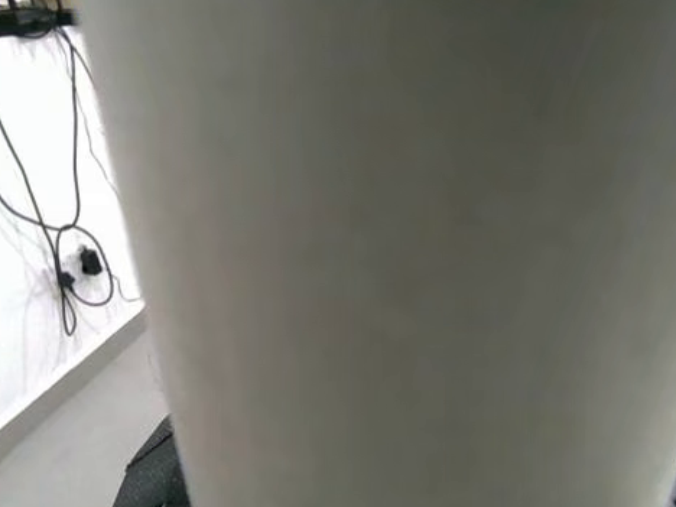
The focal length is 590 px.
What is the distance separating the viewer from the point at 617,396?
0.163ft

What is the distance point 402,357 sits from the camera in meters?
0.05

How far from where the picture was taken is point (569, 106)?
0.129ft

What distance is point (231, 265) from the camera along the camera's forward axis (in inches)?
1.82

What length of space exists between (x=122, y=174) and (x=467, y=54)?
31 millimetres

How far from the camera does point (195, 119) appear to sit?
43 mm

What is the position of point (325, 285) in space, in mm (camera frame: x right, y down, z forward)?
(-1, 2, 45)

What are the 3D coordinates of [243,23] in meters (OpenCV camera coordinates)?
(-0.006, -0.015, 0.039)

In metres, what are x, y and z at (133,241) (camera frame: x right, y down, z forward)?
(-0.019, -0.001, 0.054)

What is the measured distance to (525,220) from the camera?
0.04 meters

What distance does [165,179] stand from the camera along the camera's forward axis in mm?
46

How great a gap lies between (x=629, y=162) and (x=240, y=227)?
0.03 m

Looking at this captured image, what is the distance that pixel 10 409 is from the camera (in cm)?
119.1

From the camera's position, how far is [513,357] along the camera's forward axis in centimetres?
4.6

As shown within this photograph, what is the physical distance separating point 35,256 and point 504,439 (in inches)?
53.65
